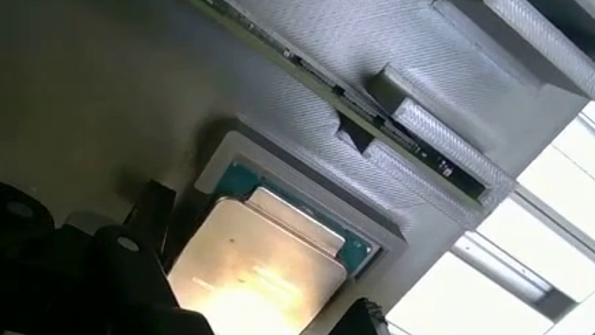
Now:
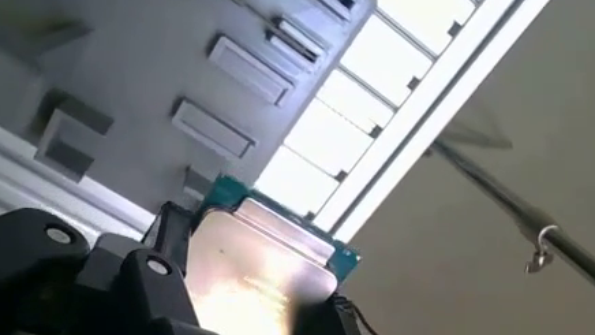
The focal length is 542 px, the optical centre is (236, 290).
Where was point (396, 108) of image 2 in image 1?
out of view
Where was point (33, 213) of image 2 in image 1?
on the gripper
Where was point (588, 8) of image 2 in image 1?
out of view
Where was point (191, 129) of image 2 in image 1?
hidden
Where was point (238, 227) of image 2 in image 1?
moved
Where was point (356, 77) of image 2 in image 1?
[539, 206]
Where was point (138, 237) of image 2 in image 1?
out of view
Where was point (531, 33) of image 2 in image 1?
out of view
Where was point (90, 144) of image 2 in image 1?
out of view
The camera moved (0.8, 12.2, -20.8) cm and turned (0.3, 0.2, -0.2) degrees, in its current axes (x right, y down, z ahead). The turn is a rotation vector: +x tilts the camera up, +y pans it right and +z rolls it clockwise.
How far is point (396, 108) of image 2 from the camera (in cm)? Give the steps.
Match in image 1: out of view, so can't triangulate
Estimated depth ≈ 38.2 cm
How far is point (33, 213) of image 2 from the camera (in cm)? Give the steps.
Match in image 1: it moves with the camera, so can't triangulate
Estimated depth ≈ 10.6 cm
